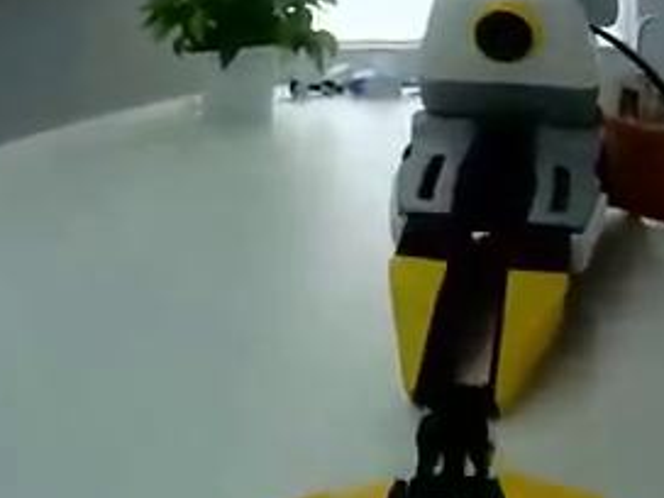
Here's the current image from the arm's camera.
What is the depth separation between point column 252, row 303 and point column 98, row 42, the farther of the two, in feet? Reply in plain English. Approximately 7.8 feet.
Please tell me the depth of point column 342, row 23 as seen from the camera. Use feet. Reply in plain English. About 7.5 feet.
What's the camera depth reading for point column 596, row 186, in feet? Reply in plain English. Point column 596, row 186 sits about 0.6 feet away.
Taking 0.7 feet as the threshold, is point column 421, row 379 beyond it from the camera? no
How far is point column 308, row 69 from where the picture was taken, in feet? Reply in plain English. 4.3 feet, roughly.
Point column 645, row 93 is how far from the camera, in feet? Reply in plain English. Estimated at 5.6 feet.
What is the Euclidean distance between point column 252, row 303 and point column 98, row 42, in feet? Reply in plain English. Approximately 9.8 feet.
